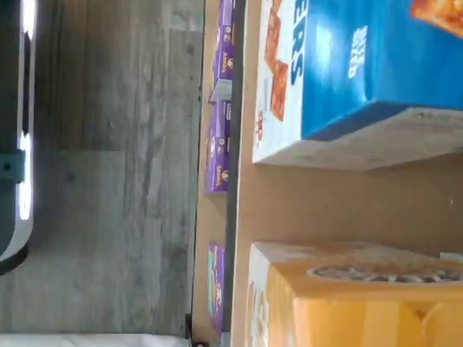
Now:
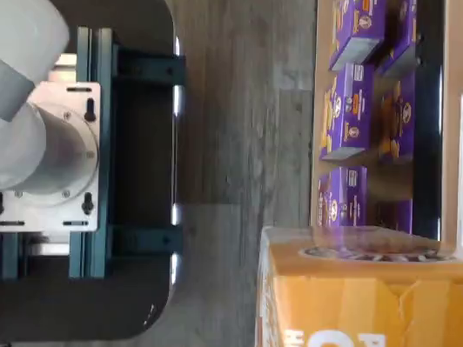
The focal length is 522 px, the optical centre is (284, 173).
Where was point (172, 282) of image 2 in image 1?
[22, 218]
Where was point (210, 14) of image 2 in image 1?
out of view
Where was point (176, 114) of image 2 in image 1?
[29, 34]
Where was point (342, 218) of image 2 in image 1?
[218, 153]
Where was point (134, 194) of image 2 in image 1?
out of view
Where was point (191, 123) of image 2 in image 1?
[70, 59]
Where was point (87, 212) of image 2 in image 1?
out of view
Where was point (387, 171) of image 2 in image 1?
hidden
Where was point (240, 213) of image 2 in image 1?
[125, 160]
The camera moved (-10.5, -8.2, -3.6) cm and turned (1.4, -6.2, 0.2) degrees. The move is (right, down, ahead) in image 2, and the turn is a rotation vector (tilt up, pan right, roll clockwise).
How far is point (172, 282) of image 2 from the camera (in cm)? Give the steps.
In image 1: (22, 218)
Lens distortion: small
With the camera's turn undone = (22, 218) rotated by (-1.4, 6.2, -0.2) degrees = (89, 229)
Parallax in x = 89 − 172 = -83 px
Pixels from centre = 89 − 284 = -195 px
Depth = (focal length × move right − pixels from centre × move ahead) / parallax = (522 × (-10.5) − (-195) × (-3.6)) / (-83) = (-5481 − 702) / (-83) = -6183 / (-83) = 74.5 cm
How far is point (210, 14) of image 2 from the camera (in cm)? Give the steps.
In image 1: out of view, so can't triangulate
Depth ≈ 110.9 cm
